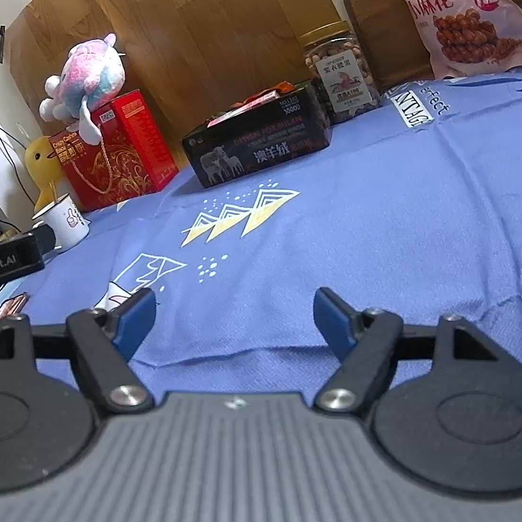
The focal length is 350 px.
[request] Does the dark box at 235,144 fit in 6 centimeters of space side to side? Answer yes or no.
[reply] no
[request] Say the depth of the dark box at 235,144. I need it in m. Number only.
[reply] 0.49
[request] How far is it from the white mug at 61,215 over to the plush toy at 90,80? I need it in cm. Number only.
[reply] 25
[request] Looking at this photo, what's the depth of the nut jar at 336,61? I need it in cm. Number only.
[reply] 49
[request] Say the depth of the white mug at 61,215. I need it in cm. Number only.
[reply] 59
